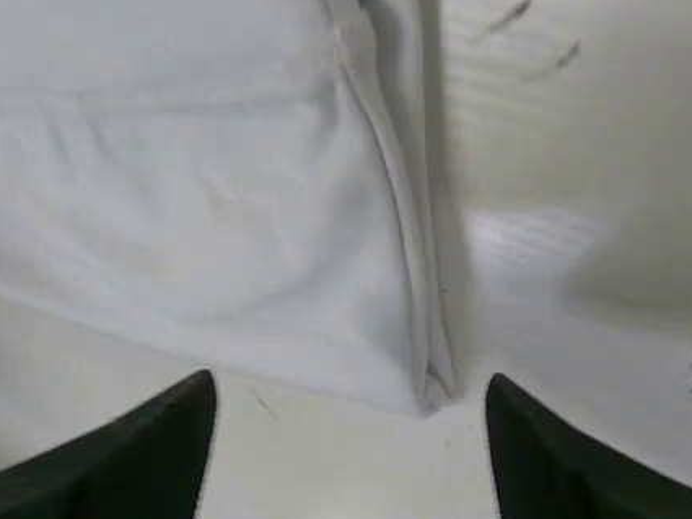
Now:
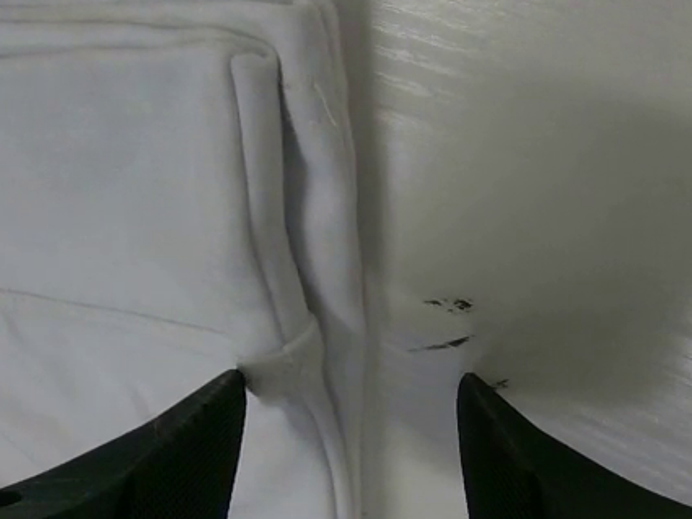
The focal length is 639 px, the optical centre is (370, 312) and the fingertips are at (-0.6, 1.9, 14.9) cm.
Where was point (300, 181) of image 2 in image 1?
out of view
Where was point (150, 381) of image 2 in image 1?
[221, 163]
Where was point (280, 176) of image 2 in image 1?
out of view
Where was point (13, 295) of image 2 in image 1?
[96, 97]
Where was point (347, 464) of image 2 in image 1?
[413, 192]
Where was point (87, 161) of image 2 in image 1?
out of view
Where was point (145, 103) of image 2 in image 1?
out of view
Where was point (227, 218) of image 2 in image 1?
out of view
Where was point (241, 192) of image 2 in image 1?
out of view
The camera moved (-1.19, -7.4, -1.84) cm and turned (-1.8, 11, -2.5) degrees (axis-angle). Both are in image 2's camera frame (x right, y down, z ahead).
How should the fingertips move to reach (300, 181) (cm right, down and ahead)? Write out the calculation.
Same point in image 1: out of view, so can't triangulate
Estimated depth ≈ 13.6 cm
Right of the camera = (x - centre x) * depth / focal length = (300 - 370) * 13.6 / 639 = -1.5 cm
Down from the camera = (y - centre y) * depth / focal length = (181 - 312) * 13.6 / 639 = -2.8 cm
From the fingertips = (right, down, depth) - fingertips = (-1.5, -2.8, 13.6) - (-0.6, 1.9, 14.9) = (-0.9, -4.7, -1.3) cm
Between the fingers? no
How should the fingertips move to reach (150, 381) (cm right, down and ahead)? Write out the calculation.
Same point in image 1: (221, 163)
Lens distortion: small
Corrected for the turn = (221, 163) rotated by (1.8, -11, 2.5) degrees = (90, 121)
Disparity in y = 121 - 381 = -260 px
Pixels from centre = 121 - 312 = -191 px
Depth = (focal length * move down - pixels from centre * move ahead) / disparity = (639 * (-7.4) - (-191) * (-1.84)) / (-260) = (-4728.6 - 351.44) / (-260) = -5080.04 / (-260) = 19.5 cm
Right of the camera = (x - centre x) * depth / focal length = (150 - 370) * 19.5 / 639 = -6.7 cm
Down from the camera = (y - centre y) * depth / focal length = (381 - 312) * 19.5 / 639 = 2.1 cm
From the fingertips = (right, down, depth) - fingertips = (-6.7, 2.1, 19.5) - (-0.6, 1.9, 14.9) = (-6.1, 0.2, 4.6) cm
Between the fingers? no
